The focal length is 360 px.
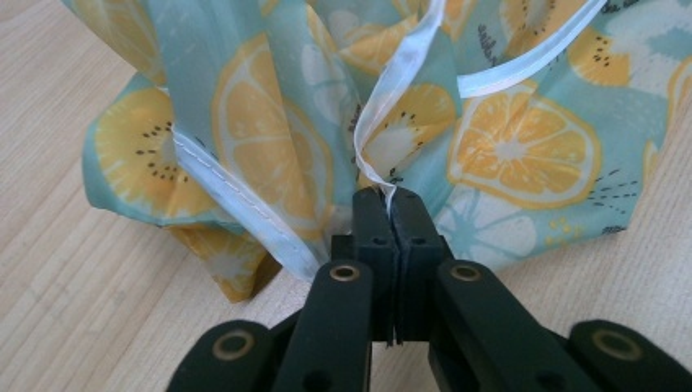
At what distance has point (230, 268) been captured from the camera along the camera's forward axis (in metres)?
0.109

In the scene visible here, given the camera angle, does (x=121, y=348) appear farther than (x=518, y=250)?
Yes

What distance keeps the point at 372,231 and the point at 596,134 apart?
0.084 metres

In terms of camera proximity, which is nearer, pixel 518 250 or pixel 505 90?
pixel 518 250

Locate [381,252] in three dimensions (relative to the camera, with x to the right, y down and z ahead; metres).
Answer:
(0.008, 0.012, 0.077)

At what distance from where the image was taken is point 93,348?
0.134 meters

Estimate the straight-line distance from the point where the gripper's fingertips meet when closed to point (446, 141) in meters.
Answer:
0.035

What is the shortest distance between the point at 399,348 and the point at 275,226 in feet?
0.198

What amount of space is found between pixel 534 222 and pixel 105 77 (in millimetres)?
198

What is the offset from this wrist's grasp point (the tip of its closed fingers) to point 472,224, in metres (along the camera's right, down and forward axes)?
(0.029, 0.001, -0.007)

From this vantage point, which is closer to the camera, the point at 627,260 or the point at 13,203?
the point at 627,260

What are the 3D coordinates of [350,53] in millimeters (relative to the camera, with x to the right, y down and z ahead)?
(1, -48, 120)

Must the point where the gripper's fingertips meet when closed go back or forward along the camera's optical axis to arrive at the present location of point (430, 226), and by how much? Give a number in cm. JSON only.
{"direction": "back", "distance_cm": 2.9}

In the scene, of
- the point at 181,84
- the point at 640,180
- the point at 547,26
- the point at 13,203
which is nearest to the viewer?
the point at 181,84

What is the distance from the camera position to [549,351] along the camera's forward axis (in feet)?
0.166

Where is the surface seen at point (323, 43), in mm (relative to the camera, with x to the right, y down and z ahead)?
(-7, -50, 114)

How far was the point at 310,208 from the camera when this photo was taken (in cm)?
9.9

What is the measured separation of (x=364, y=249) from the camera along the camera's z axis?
7.8 cm

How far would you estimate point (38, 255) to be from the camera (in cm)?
14.8

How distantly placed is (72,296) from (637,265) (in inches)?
8.31

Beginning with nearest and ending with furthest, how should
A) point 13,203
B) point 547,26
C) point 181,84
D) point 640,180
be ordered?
point 181,84 → point 640,180 → point 547,26 → point 13,203

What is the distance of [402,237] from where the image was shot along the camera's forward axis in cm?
8.1

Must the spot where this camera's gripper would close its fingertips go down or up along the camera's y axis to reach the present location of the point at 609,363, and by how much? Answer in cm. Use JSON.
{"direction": "down", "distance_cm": 1.7}

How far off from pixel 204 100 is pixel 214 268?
0.050 metres

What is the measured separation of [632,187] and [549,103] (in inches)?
1.45

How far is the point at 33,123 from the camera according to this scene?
0.558ft

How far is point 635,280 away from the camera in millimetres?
119
